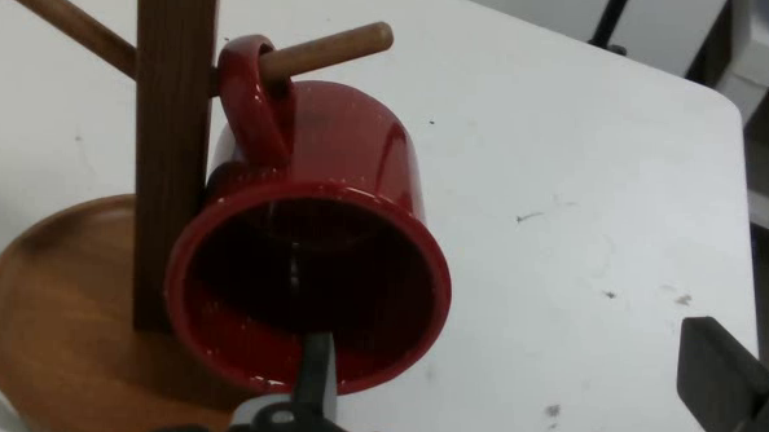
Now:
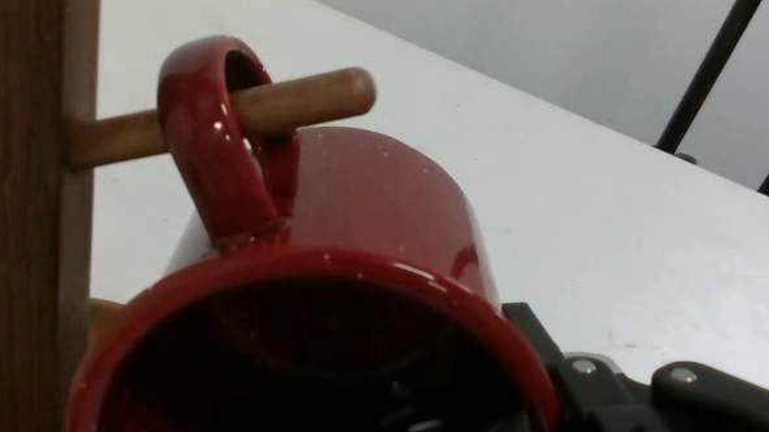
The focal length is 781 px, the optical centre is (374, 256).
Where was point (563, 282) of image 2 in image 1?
[516, 160]
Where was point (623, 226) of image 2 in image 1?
[562, 113]
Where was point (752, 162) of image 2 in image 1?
[680, 48]
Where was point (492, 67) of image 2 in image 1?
out of view
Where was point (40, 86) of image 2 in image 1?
[200, 49]
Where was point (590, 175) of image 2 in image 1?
[534, 72]
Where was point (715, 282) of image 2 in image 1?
[635, 152]
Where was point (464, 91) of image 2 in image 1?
[424, 6]
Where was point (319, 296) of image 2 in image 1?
hidden
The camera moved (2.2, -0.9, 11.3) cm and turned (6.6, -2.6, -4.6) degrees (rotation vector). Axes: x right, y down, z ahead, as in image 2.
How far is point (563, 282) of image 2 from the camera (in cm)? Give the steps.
Match in image 1: (516, 160)
Lens distortion: small
Without the rotation = (516, 160) rotated by (-6.6, 2.6, 4.6) degrees = (556, 263)
Shift in y = 263 - 282 = -19 px
Pixels from centre = 263 - 256 = 7 px
Depth = (focal length * move down - pixels from centre * move ahead) / shift = (781 * (-0.9) - 7 * 11.3) / (-19) = (-702.9 - 79.1) / (-19) = -782 / (-19) = 41.2 cm
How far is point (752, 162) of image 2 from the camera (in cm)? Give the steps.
Match in image 1: (680, 48)
Lens distortion: small
Without the rotation = (680, 48) rotated by (-6.6, 2.6, 4.6) degrees = (727, 165)
Shift in x = 727 - 752 = -25 px
Pixels from centre = 727 - 374 = 353 px
Depth = (focal length * move right - pixels from centre * move ahead) / shift = (781 * 2.2 - 353 * 11.3) / (-25) = (1718.2 - 3988.9) / (-25) = -2270.7 / (-25) = 90.8 cm
